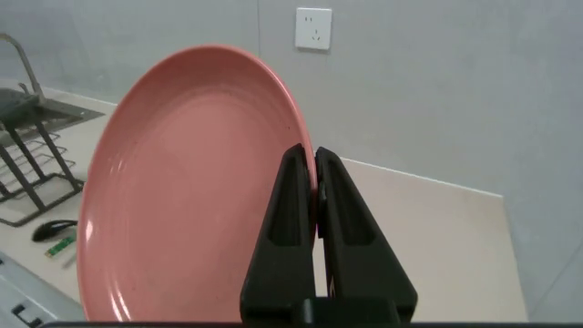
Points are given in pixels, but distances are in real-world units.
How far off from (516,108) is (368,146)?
30.6 cm

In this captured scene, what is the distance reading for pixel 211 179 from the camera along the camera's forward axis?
6.34 inches

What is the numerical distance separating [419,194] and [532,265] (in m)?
0.34

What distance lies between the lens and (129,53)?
0.98 meters

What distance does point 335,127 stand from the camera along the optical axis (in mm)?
757

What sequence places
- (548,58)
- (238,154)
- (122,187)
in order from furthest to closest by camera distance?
(548,58)
(122,187)
(238,154)

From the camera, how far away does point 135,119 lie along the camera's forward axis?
0.588 feet

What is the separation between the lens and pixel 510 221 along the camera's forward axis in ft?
2.17

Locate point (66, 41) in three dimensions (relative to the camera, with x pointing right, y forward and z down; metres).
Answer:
(-0.837, 1.108, -0.458)

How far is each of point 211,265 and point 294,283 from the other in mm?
98

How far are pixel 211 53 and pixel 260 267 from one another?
117 millimetres

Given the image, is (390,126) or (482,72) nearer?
(482,72)

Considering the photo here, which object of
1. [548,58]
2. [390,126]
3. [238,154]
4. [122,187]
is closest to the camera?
[238,154]

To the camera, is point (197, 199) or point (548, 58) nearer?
point (197, 199)

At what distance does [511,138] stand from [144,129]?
67.3cm

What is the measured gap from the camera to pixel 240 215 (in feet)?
0.48

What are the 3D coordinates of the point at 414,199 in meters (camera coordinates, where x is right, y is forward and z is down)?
(0.266, 0.623, 0.079)

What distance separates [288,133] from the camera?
5.21 inches

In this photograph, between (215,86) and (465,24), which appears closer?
(215,86)

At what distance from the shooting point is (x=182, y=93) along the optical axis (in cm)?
17.2

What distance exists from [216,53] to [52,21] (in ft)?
4.40

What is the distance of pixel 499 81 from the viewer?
551 mm

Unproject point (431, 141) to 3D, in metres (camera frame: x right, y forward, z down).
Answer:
(0.322, 0.663, -0.048)
